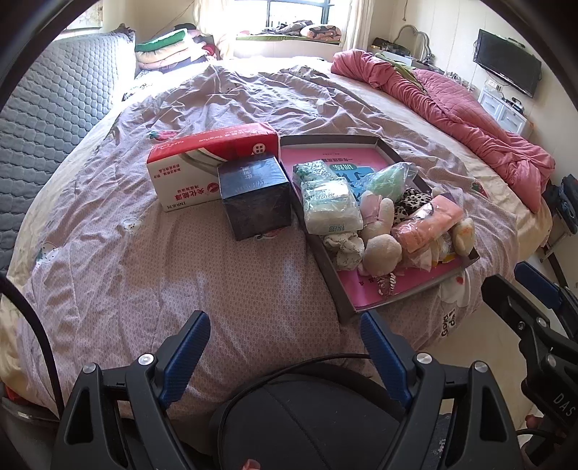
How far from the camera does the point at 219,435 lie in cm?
14.1

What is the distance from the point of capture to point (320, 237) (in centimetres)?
22.0

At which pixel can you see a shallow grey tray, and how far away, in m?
(338, 289), 0.203 m

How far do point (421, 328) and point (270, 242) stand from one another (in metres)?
0.215

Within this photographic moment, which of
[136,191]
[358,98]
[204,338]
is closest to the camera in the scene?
[204,338]

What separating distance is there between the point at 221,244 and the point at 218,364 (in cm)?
13.9

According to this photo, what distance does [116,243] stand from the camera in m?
0.235

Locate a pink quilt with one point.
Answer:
(466,119)

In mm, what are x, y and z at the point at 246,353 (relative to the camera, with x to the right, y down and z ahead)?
(-40, 98, 198)

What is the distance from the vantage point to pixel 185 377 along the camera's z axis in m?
0.077

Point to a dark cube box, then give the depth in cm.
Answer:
(254, 195), 22.7 cm

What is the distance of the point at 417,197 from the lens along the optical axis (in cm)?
24.5

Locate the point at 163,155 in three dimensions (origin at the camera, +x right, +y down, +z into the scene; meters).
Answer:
(-0.157, -0.124, 0.231)

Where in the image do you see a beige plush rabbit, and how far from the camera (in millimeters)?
(381, 249), 202 millimeters

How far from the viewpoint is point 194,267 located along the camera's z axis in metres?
0.234

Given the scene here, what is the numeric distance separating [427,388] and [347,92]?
2.670 feet

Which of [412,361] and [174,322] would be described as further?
[174,322]

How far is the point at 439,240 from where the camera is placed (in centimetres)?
23.5

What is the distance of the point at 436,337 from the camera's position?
0.828 feet

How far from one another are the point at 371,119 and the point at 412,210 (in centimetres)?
41.4
